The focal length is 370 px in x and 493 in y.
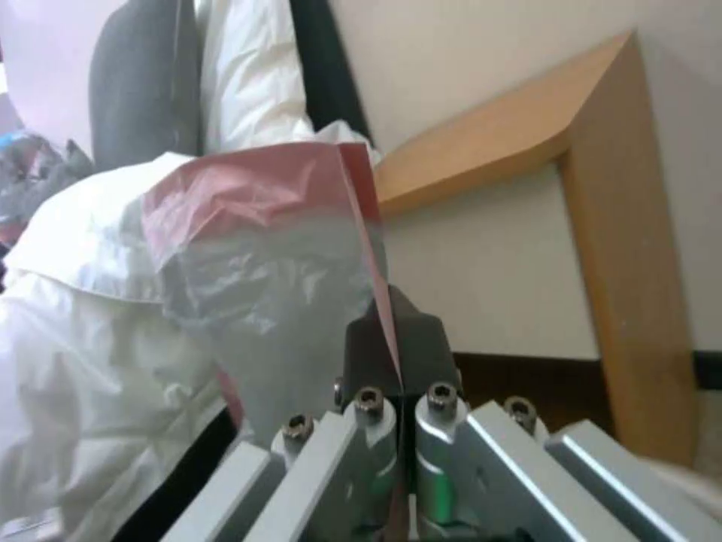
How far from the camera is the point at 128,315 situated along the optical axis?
421 mm

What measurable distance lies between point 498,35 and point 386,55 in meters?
0.22

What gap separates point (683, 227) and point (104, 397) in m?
0.79

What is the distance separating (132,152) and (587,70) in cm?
70.0

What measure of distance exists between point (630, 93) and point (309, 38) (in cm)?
57.8

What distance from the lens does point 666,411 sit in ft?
1.46

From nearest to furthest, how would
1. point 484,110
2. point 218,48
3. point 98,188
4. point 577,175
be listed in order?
point 577,175, point 98,188, point 484,110, point 218,48

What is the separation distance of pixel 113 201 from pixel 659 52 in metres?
0.67

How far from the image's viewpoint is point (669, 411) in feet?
1.49

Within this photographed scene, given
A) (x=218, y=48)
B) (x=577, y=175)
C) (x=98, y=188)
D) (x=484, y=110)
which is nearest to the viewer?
(x=577, y=175)

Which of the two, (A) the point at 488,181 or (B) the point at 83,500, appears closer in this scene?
(A) the point at 488,181

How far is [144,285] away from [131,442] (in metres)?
0.15

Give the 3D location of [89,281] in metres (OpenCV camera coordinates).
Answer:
(-0.278, 0.007, 0.369)

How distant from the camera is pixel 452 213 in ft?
1.20

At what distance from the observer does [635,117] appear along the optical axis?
0.43 m

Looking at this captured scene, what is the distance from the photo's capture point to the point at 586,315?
1.079 feet

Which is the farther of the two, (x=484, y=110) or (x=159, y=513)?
(x=484, y=110)

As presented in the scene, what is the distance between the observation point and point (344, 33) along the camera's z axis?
76.8 cm

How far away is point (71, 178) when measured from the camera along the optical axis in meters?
0.57

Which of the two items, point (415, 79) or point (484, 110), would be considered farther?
point (415, 79)

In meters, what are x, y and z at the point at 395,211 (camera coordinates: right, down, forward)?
(0.037, -0.049, 0.399)

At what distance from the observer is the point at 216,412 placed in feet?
1.58

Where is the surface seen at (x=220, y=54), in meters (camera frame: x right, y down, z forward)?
(-0.268, -0.309, 0.690)
